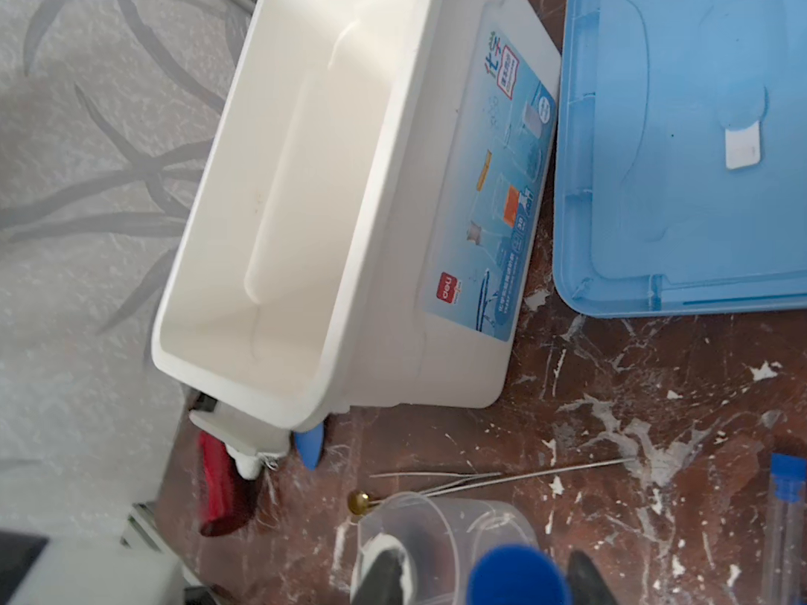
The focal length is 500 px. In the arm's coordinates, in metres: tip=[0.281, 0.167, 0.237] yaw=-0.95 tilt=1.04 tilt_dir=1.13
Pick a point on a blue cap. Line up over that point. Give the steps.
Blue cap: at (520, 600)
Going straight down, the gripper lands at: (751, 527)
Error right in the image ≈ 0.017 m (measured parallel to the ground, though from here the point appears left of the landing spot)
Error up in the image ≈ -0.001 m
Image right, in the arm's axes = (cos(yaw), sin(yaw)) = (cos(-0.95), sin(-0.95)) = (0.582, -0.813)
Image up, in the arm's axes = (-sin(yaw), cos(yaw)) = (0.813, 0.582)
Move = error right × image right + error up × image up = 0.017 × (0.582, -0.813) + (-0.001) × (0.813, 0.582) = (0.009, -0.014) m
Target = tip + move = (0.281, 0.167) + (0.009, -0.014) = (0.290, 0.153) m
Distance to move = √(0.009² + (-0.014)²) = 0.017 m
Lined up already (within 0.02 m)? 0.017 < 0.02, so yes
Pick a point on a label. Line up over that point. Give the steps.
Label: at (471, 286)
Going straight down, the gripper lands at: (751, 527)
Error right in the image ≈ -0.123 m
Error up in the image ≈ 0.134 m
Image right, in the arm's axes = (cos(yaw), sin(yaw)) = (cos(-0.95), sin(-0.95)) = (0.582, -0.813)
Image up, in the arm's axes = (-sin(yaw), cos(yaw)) = (0.813, 0.582)
Move = error right × image right + error up × image up = -0.123 × (0.582, -0.813) + 0.134 × (0.813, 0.582) = (0.037, 0.178) m
Target = tip + move = (0.281, 0.167) + (0.037, 0.178) = (0.318, 0.345) m
Distance to move = √(0.037² + 0.178²) = 0.182 m
Lined up already (within 0.02 m)? 0.182 ≥ 0.02, so no
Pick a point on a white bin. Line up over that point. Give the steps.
White bin: at (342, 295)
Going straight down, the gripper lands at: (751, 527)
Error right in the image ≈ -0.123 m
Error up in the image ≈ 0.098 m
Image right, in the arm's axes = (cos(yaw), sin(yaw)) = (cos(-0.95), sin(-0.95)) = (0.582, -0.813)
Image up, in the arm's axes = (-sin(yaw), cos(yaw)) = (0.813, 0.582)
Move = error right × image right + error up × image up = -0.123 × (0.582, -0.813) + 0.098 × (0.813, 0.582) = (0.008, 0.157) m
Target = tip + move = (0.281, 0.167) + (0.008, 0.157) = (0.289, 0.324) m
Distance to move = √(0.008² + 0.157²) = 0.157 m
Lined up already (within 0.02 m)? 0.157 ≥ 0.02, so no
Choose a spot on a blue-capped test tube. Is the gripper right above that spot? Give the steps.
Blue-capped test tube: at (788, 469)
Going straight down, the gripper lands at: (751, 527)
Error right in the image ≈ 0.024 m
Error up in the image ≈ 0.025 m
Image right, in the arm's axes = (cos(yaw), sin(yaw)) = (cos(-0.95), sin(-0.95)) = (0.582, -0.813)
Image up, in the arm's axes = (-sin(yaw), cos(yaw)) = (0.813, 0.582)
Move = error right × image right + error up × image up = 0.024 × (0.582, -0.813) + 0.025 × (0.813, 0.582) = (0.034, -0.005) m
Target = tip + move = (0.281, 0.167) + (0.034, -0.005) = (0.315, 0.162) m
Distance to move = √(0.034² + (-0.005)²) = 0.034 m
Lined up (within 0.02 m)? 0.034 ≥ 0.02, so no
